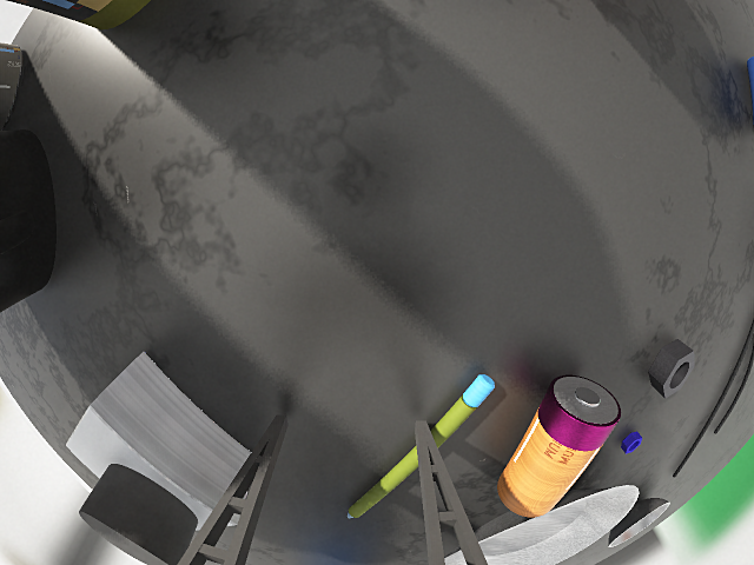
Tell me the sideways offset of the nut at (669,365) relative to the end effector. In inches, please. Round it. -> Close to 6 in to the right.
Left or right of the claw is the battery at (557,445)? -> It's right for the battery at (557,445).
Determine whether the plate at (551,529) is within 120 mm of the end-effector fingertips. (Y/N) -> N
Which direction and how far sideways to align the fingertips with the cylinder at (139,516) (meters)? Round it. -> Around 0.07 m to the left.
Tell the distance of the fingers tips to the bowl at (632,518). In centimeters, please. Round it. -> I estimate 32 cm.
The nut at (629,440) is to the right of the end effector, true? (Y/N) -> Y
